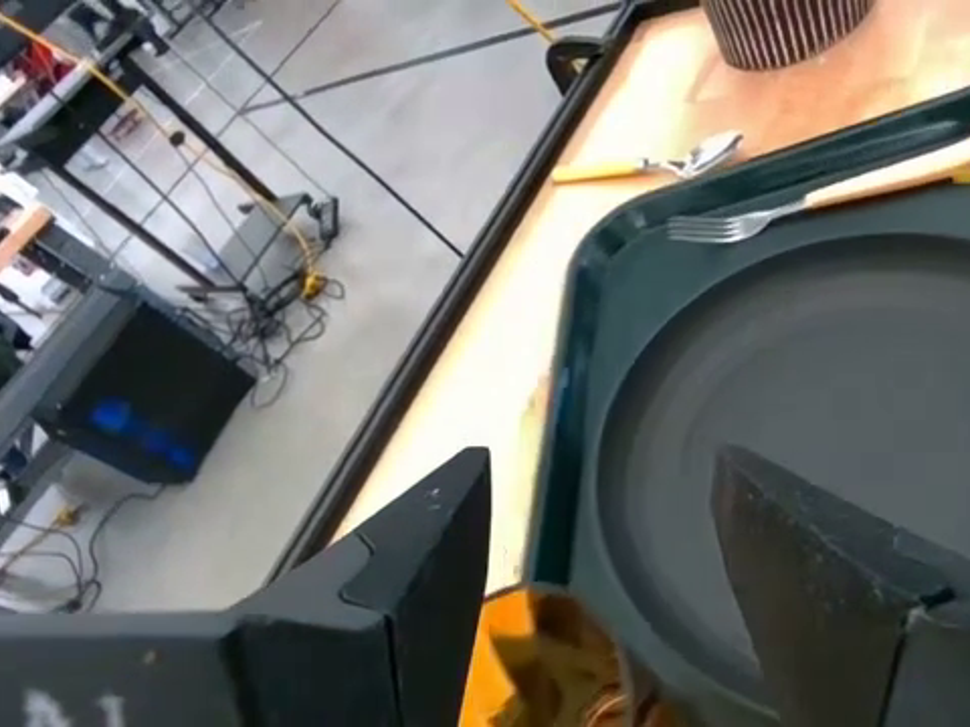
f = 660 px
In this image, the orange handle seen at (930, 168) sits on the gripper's right.
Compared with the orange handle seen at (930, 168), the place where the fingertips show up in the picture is lower.
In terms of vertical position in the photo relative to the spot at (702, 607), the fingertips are further up.
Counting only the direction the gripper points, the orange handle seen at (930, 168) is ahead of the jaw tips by 21.4 cm.
